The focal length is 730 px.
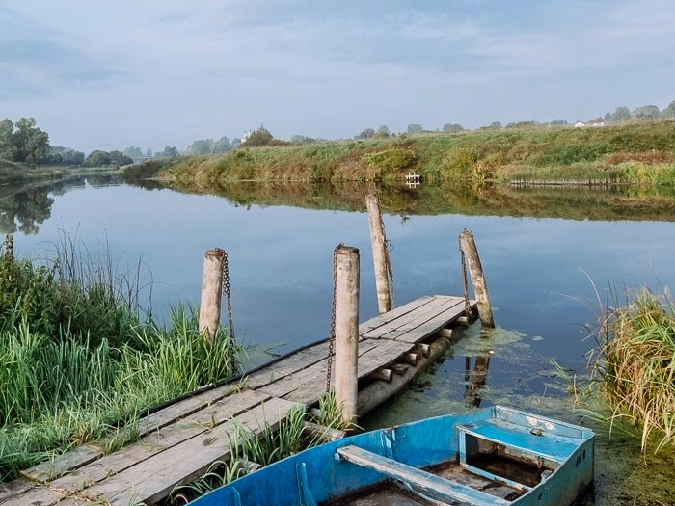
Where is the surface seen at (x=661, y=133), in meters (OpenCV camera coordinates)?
(17.61, -6.82, 47.37)

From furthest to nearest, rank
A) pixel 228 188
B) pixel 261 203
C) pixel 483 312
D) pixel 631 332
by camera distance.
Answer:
pixel 228 188
pixel 261 203
pixel 483 312
pixel 631 332

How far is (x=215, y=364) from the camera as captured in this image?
6.95m

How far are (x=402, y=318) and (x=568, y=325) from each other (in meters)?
2.90

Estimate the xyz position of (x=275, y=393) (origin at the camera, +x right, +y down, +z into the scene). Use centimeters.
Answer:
(-60, 124, 647)

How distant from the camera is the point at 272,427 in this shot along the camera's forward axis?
5630mm

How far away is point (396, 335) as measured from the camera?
31.0ft

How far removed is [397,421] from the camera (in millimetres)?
7576

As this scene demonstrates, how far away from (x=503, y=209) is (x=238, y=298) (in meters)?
17.5

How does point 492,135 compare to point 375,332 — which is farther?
point 492,135

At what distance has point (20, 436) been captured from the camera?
15.1ft

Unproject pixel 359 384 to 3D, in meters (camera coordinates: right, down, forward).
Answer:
(0.13, 1.31, 7.52)

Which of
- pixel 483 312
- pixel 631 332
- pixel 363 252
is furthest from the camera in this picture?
pixel 363 252

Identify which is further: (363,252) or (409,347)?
(363,252)

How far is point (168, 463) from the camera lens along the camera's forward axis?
467 centimetres

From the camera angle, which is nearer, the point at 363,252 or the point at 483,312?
the point at 483,312

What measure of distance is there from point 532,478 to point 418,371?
316cm

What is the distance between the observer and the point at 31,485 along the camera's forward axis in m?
4.09

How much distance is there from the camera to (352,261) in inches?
246

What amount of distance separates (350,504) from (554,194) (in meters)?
32.4

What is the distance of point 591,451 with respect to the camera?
589 cm

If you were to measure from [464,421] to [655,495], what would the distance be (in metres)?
1.42

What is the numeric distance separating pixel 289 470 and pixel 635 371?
12.8ft
